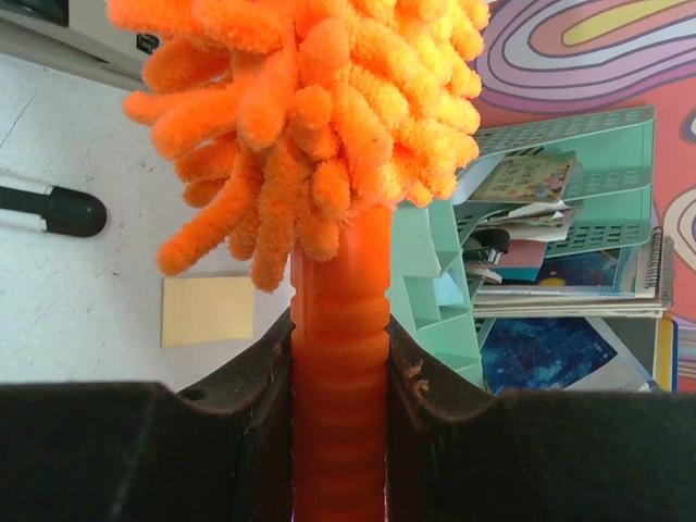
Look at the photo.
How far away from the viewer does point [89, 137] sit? Approx. 26.6 cm
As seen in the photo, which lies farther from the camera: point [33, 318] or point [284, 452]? Point [33, 318]
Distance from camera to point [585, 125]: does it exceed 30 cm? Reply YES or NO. YES
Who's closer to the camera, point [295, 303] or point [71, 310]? Point [295, 303]
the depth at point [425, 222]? Approx. 44.0 cm
